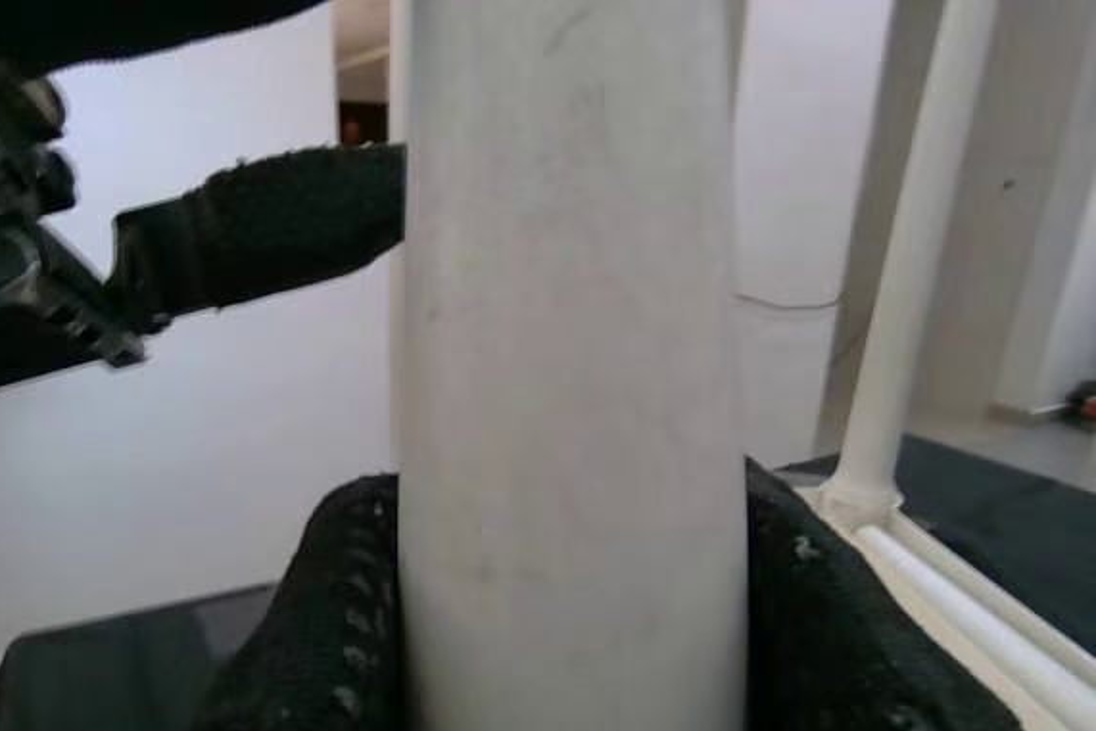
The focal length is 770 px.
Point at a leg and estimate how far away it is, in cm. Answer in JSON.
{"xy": [569, 461], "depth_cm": 6.3}
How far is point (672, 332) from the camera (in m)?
0.06
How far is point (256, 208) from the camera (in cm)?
14.1
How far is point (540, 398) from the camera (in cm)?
6.4
